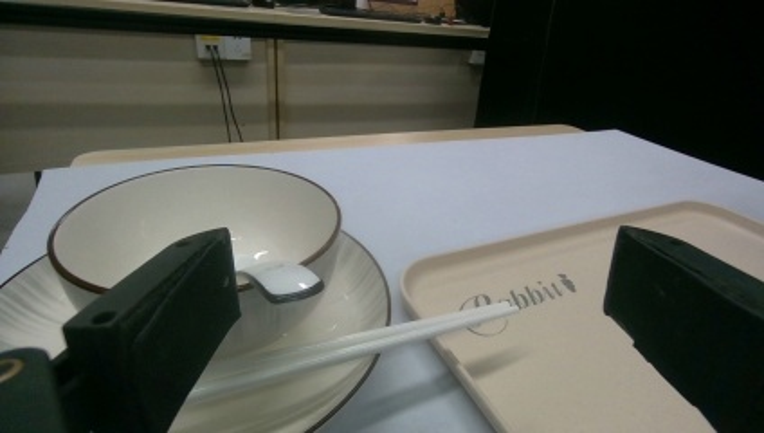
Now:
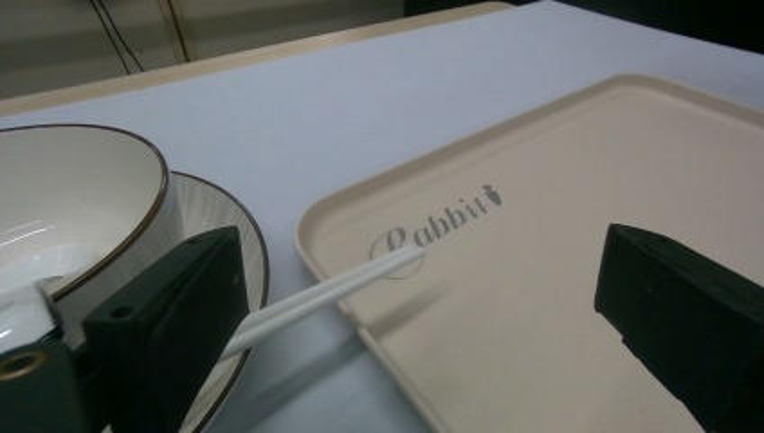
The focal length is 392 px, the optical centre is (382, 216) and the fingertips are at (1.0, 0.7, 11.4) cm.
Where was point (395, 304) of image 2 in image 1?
[482, 355]
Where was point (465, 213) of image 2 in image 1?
[543, 294]
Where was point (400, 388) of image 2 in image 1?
[491, 422]
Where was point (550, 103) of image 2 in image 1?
[621, 215]
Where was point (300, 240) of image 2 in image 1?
[405, 287]
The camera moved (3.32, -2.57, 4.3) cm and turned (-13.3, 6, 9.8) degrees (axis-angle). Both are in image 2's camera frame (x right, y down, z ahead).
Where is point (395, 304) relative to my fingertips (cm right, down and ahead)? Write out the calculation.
In image 1: (482, 355)
Lens distortion: small
Corrected for the turn = (482, 355) rotated by (13.3, -6, -9.8) degrees = (449, 243)
Parallax in y = 243 - 304 = -61 px
Pixels from centre = 243 - 216 = 27 px
Depth = (focal length * move down - pixels from centre * move ahead) / parallax = (392 * (-2.57) - 27 * 4.3) / (-61) = (-1007.44 - 116.1) / (-61) = -1123.54 / (-61) = 18.4 cm
Right of the camera = (x - centre x) * depth / focal length = (395 - 382) * 18.4 / 392 = 0.6 cm
Down from the camera = (y - centre y) * depth / focal length = (304 - 216) * 18.4 / 392 = 4.1 cm
From the fingertips = (right, down, depth) - fingertips = (0.6, 4.1, 18.4) - (1.0, 0.7, 11.4) = (-0.4, 3.4, 7.0) cm
Is that point where the fingertips would close? no
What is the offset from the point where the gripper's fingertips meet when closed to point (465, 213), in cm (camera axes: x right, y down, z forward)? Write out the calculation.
In image 1: (543, 294)
Lens distortion: small
Corrected for the turn = (543, 294) rotated by (13.3, -6, -9.8) degrees = (498, 178)
Parallax in y = 178 - 213 = -35 px
Pixels from centre = 178 - 216 = -38 px
Depth = (focal length * move down - pixels from centre * move ahead) / parallax = (392 * (-2.57) - (-38) * 4.3) / (-35) = (-1007.44 - (-163.4)) / (-35) = -844.04 / (-35) = 24.1 cm
Right of the camera = (x - centre x) * depth / focal length = (465 - 382) * 24.1 / 392 = 5.1 cm
Down from the camera = (y - centre y) * depth / focal length = (213 - 216) * 24.1 / 392 = -0.2 cm
From the fingertips = (right, down, depth) - fingertips = (5.1, -0.2, 24.1) - (1.0, 0.7, 11.4) = (4.1, -0.9, 12.7) cm
Is that point where the fingertips would close? no
